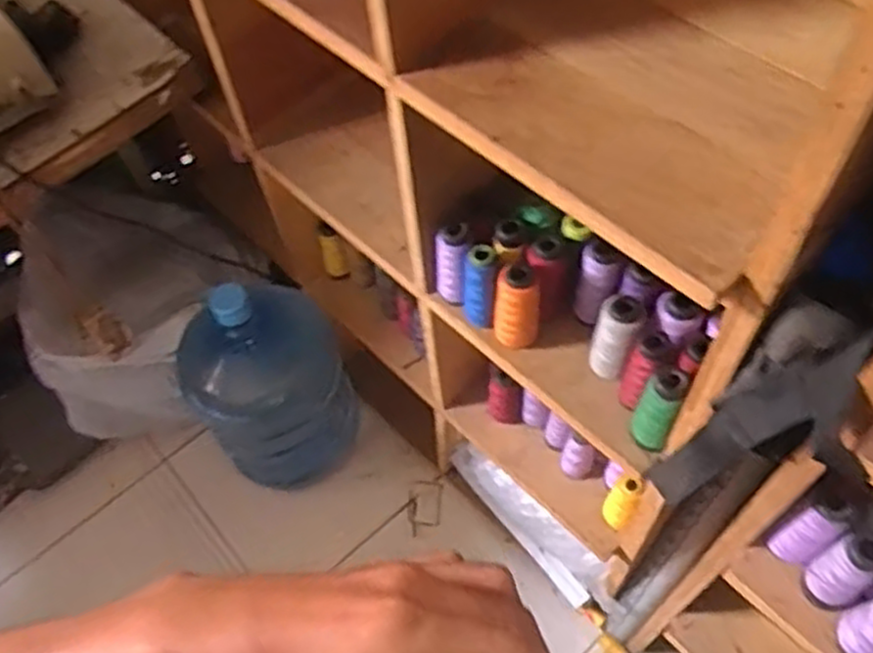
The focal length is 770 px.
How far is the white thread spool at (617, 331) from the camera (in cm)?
78.6
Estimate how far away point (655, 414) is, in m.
0.722
